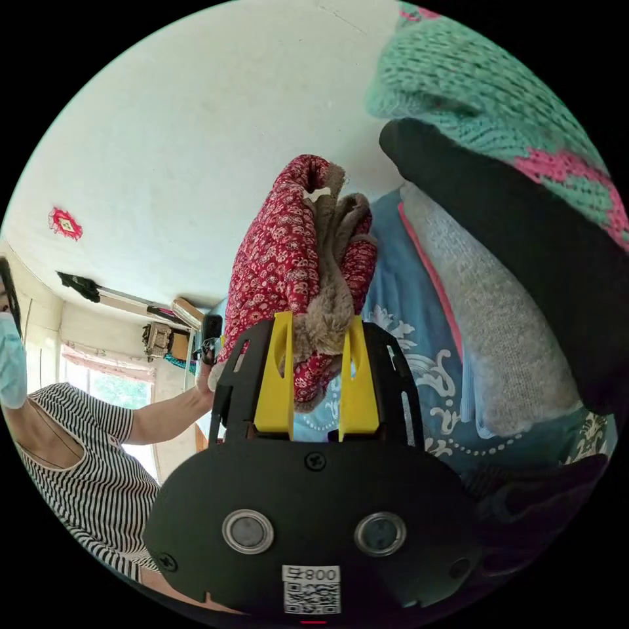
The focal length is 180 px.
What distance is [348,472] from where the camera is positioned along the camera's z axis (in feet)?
0.137

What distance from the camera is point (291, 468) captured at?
0.043m

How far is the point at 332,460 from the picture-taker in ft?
0.146

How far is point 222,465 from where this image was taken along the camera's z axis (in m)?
0.041

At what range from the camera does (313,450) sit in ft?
0.155

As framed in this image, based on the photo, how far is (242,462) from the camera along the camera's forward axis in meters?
0.043

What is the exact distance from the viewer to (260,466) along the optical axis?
43mm

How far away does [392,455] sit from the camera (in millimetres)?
45
